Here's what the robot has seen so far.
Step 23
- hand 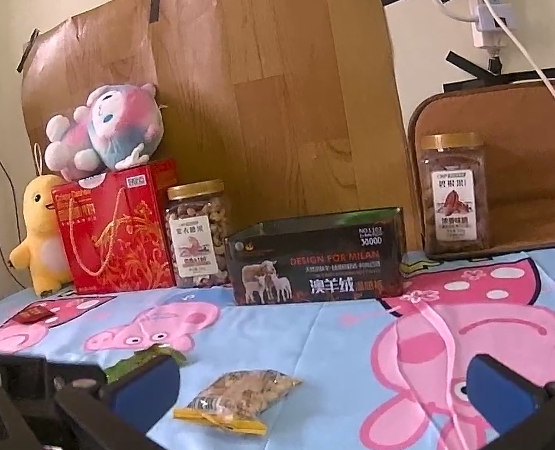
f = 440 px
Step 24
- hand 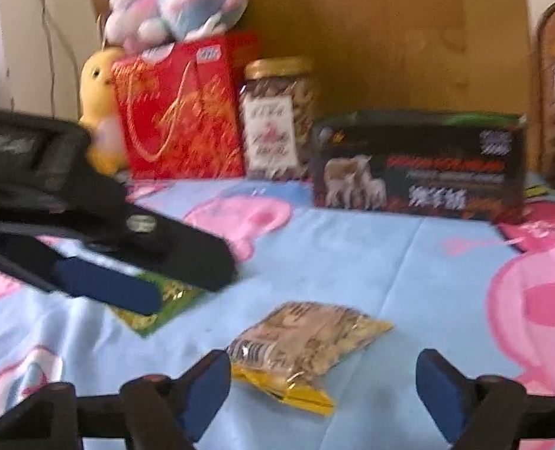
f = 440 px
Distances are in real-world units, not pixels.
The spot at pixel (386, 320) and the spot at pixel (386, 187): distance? 17.2 centimetres
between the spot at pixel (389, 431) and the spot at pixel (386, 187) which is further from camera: the spot at pixel (386, 187)
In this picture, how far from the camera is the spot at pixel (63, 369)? 23.8 centimetres
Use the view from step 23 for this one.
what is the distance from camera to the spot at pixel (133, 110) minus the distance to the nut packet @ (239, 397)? 39.9 centimetres
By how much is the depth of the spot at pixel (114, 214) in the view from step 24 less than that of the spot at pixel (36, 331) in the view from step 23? 41.8 centimetres
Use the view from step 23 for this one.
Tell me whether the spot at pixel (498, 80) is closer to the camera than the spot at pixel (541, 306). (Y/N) N
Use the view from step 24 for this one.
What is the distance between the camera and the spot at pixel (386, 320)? 24.0 centimetres
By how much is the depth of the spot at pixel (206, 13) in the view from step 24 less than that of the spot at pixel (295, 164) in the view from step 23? 18.1 centimetres
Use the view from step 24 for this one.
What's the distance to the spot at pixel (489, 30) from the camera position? 49.5 centimetres
